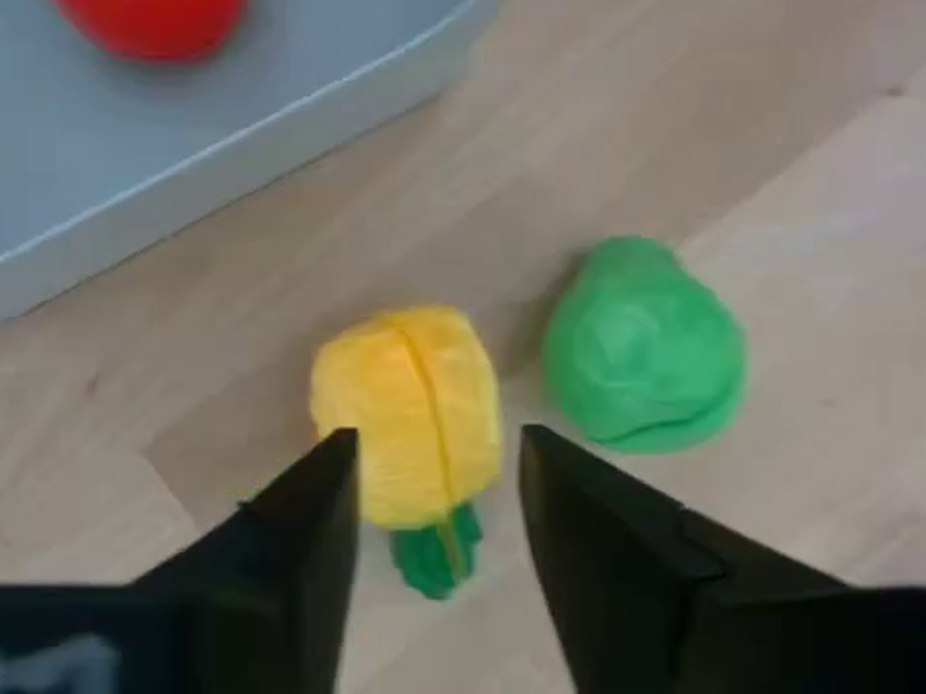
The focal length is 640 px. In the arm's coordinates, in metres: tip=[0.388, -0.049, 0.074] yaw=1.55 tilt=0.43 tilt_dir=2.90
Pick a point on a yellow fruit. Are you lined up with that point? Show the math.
Yellow fruit: at (402, 370)
Spot straight below the gripper: (395, 430)
Offset right in the picture: about 0.002 m
Offset up in the picture: about 0.015 m
Picture right, in the arm's axes = (cos(yaw), sin(yaw)) = (cos(1.55), sin(1.55)) = (0.021, 1.000)
Picture up, in the arm's axes = (-sin(yaw), cos(yaw)) = (-1.000, 0.021)
Move = offset right * picture right + offset up * picture up = 0.002 * (0.021, 1.000) + 0.015 * (-1.000, 0.021) = (-0.015, 0.002) m
Goal = tip + move = (0.388, -0.049) + (-0.015, 0.002) = (0.373, -0.047) m
Distance to move = sqrt((-0.015)^2 + 0.002^2) = 0.015 m
Lined up (within 0.02 m)? 0.015 < 0.02, so yes
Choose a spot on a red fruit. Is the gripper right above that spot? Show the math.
Red fruit: at (148, 22)
Spot straight below the gripper: (395, 430)
Offset right in the picture: about -0.064 m
Offset up in the picture: about 0.104 m
Picture right, in the arm's axes = (cos(yaw), sin(yaw)) = (cos(1.55), sin(1.55)) = (0.021, 1.000)
Picture up, in the arm's axes = (-sin(yaw), cos(yaw)) = (-1.000, 0.021)
Move = offset right * picture right + offset up * picture up = -0.064 * (0.021, 1.000) + 0.104 * (-1.000, 0.021) = (-0.105, -0.062) m
Goal = tip + move = (0.388, -0.049) + (-0.105, -0.062) = (0.283, -0.111) m
Distance to move = sqrt((-0.105)^2 + (-0.062)^2) = 0.122 m
Lined up (within 0.02 m)? 0.122 >= 0.02, so no
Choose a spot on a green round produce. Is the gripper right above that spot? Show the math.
Green round produce: at (645, 337)
Spot straight below the gripper: (395, 430)
Offset right in the picture: about 0.064 m
Offset up in the picture: about 0.024 m
Picture right, in the arm's axes = (cos(yaw), sin(yaw)) = (cos(1.55), sin(1.55)) = (0.021, 1.000)
Picture up, in the arm's axes = (-sin(yaw), cos(yaw)) = (-1.000, 0.021)
Move = offset right * picture right + offset up * picture up = 0.064 * (0.021, 1.000) + 0.024 * (-1.000, 0.021) = (-0.023, 0.065) m
Goal = tip + move = (0.388, -0.049) + (-0.023, 0.065) = (0.365, 0.016) m
Distance to move = sqrt((-0.023)^2 + 0.065^2) = 0.069 m
Lined up (within 0.02 m)? 0.069 >= 0.02, so no
